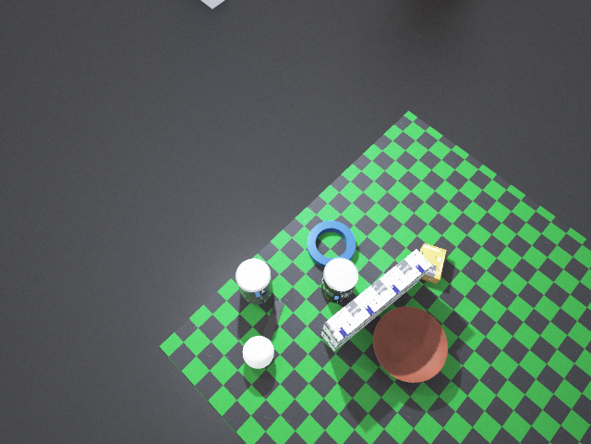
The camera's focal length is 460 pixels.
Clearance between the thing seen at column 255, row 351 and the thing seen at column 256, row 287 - 77 millimeters
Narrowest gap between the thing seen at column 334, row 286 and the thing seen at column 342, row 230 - 9 millimeters
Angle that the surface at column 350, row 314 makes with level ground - 0 degrees
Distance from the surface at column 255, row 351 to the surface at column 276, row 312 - 119 millimeters
